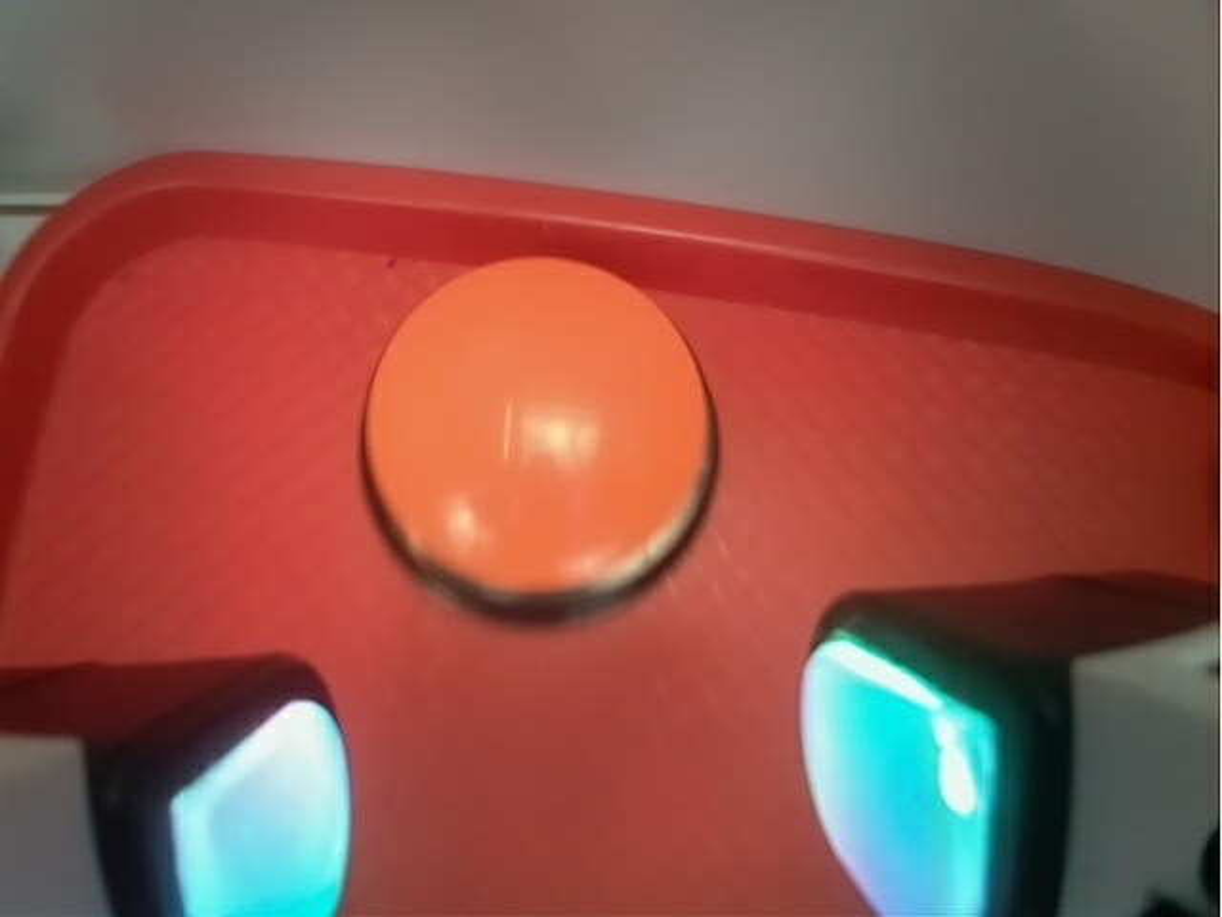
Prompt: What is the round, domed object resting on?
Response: A red plastic tray

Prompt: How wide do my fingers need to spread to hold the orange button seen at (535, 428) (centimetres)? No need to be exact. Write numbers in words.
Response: Seven centimetres

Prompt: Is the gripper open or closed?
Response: Open

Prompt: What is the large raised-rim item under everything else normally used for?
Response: Carrying or holding things, such as food

